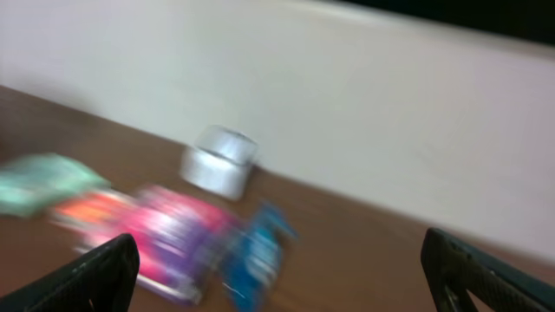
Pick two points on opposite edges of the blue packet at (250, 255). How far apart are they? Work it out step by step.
True span ~ 6.9 cm
Opposite edges: (235, 247), (278, 271)
Span in the image = sqrt((278 - 235)**2 + (271 - 247)**2) = 49 px
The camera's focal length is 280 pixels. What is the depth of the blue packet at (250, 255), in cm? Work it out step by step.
Depth = focal length * true span / span in the image = 280 * 6.9 / 49 = 39.4 cm
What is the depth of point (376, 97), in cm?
54.5
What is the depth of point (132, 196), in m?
0.46
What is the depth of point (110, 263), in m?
0.08
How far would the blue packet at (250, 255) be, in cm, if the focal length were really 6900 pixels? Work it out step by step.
Depth = focal length * true span / span in the image = 6900 * 6.9 / 49 = 971.6 cm
